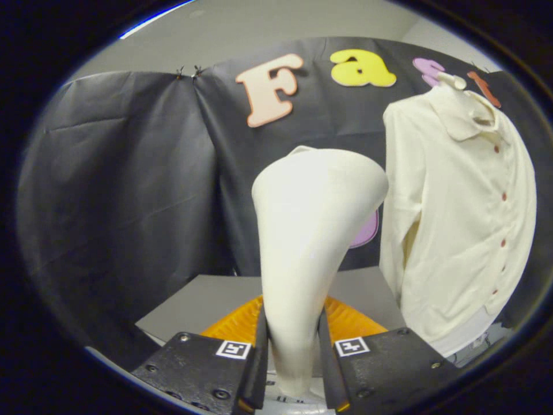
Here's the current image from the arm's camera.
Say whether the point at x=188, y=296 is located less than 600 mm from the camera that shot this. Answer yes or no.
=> yes
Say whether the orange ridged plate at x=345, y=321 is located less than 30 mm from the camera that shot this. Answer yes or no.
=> no
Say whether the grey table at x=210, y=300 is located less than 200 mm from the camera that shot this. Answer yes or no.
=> no
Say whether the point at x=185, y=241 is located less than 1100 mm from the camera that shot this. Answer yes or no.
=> yes
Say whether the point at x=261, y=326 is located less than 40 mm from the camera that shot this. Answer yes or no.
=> no
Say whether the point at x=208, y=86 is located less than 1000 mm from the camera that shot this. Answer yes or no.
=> yes
